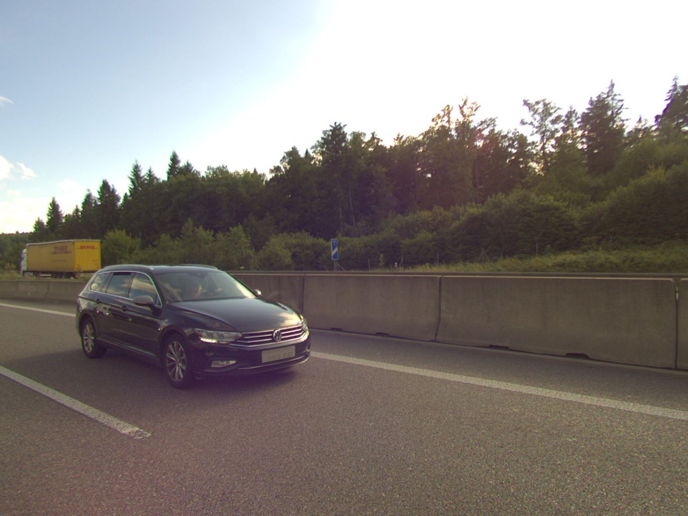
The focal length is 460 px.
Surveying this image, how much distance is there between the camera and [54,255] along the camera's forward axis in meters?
48.1

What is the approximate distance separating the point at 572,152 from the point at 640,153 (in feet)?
40.8

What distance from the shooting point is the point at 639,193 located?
3105 centimetres

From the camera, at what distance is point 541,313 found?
24.3 ft

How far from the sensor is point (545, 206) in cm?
3462

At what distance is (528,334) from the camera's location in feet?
24.5

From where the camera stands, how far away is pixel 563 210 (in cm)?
3445

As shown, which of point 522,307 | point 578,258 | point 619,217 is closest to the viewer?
point 522,307

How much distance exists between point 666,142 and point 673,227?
1215 inches

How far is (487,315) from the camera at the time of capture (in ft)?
26.1

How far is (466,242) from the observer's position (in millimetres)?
40236

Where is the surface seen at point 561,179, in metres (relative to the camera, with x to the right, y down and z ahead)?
(27.48, -9.66, 59.32)

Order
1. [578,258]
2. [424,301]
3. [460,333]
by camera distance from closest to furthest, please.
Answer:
[460,333], [424,301], [578,258]

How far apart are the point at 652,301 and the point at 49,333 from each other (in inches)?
458

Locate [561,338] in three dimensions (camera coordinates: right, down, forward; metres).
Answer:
(3.31, 1.18, 7.14)

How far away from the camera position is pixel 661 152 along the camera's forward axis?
153ft

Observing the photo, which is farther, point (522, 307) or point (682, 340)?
point (522, 307)

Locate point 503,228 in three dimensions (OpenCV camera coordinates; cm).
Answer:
(1287, -234, 3780)

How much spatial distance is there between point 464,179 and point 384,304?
7085 cm

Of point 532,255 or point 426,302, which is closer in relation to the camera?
point 426,302

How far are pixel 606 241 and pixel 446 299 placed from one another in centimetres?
2661

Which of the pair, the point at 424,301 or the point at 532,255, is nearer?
the point at 424,301

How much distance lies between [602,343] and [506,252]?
32.1 m
